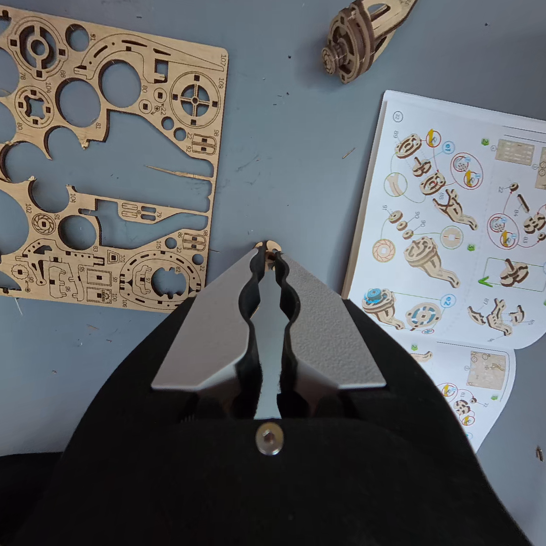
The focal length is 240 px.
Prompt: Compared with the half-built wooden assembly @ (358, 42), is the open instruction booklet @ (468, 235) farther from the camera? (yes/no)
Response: yes

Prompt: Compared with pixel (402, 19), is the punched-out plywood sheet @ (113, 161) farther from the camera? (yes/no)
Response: yes

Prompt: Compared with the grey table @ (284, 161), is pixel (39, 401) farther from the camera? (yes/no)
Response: yes

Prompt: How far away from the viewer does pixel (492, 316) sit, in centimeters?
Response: ~16 cm

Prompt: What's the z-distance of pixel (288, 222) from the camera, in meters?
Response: ~0.16 m

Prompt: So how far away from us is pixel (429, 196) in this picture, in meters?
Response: ~0.15 m

